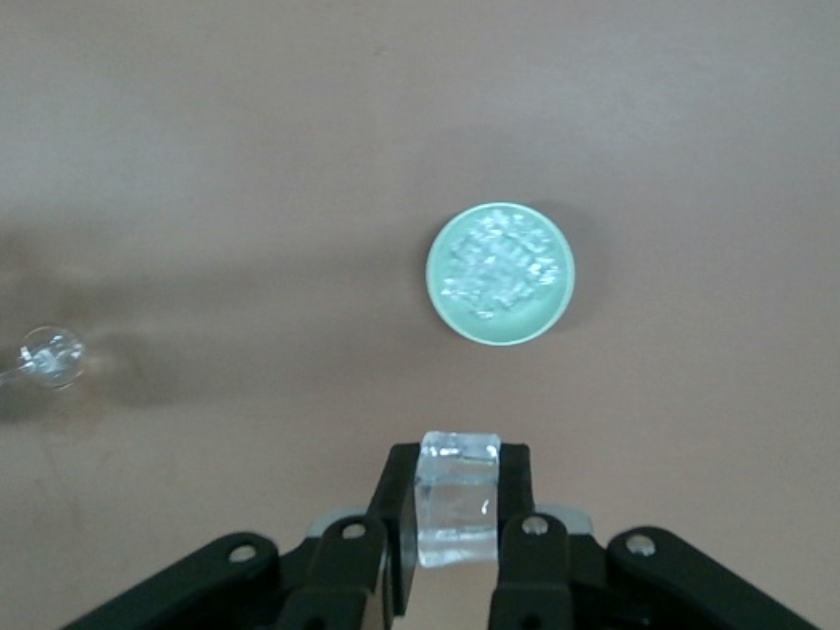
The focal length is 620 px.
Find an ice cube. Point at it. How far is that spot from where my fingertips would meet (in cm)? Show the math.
Where the fingertips would meet: pixel (459, 478), depth ≈ 16.4 cm
Ice cube: pixel (456, 500), depth ≈ 14.9 cm
Ahead = object depth − fingertip depth = 14.9 − 16.4 = -1.5 cm
Right of the fingertips ≈ 0.0 cm
Down from the fingertips ≈ 0.0 cm
Distance = √(ahead² + right² + down²) = √((-1.5)² + 0.0² + 0.0²) = 1.5 cm
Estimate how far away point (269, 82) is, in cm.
61.2
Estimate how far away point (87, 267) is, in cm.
64.4
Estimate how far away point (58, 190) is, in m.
0.633
